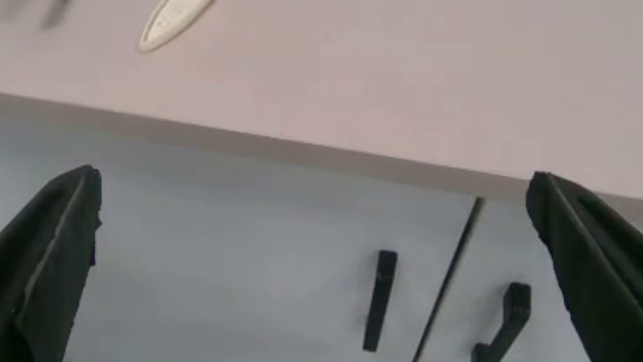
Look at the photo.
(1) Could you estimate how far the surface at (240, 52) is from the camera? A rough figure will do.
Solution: Roughly 34 centimeters.
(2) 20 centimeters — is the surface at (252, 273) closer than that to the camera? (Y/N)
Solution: N.
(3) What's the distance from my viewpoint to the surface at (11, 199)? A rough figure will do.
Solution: Around 41 centimeters.
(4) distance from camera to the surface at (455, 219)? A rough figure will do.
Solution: Somewhere near 32 centimeters.
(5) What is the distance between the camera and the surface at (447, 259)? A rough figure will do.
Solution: Maybe 34 centimeters.
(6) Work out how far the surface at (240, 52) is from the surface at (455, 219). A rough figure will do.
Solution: Somewhere around 16 centimeters.
